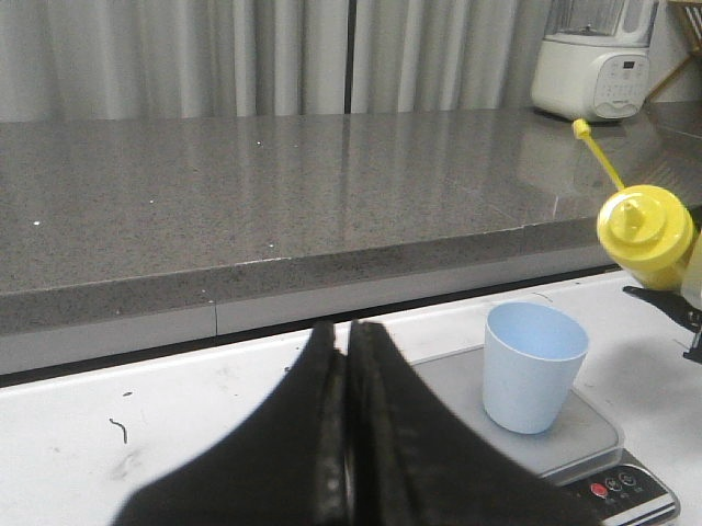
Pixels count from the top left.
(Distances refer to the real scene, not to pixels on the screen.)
Q: Give an estimate of the distance between point x=428, y=52 and point x=191, y=362.
A: ~956 mm.
Q: Tell me the distance from the camera to point x=428, y=52.
A: ~1246 mm.
Q: Where along the depth axis is point x=275, y=389, counting from the camera?
A: ~88 mm.
Q: Out of point x=629, y=465 and point x=191, y=362, which one is the farther away?
A: Point x=191, y=362.
Q: depth of point x=397, y=231
A: ~625 mm.
Q: Point x=196, y=404 is how far from the camera?
A: ~492 mm.
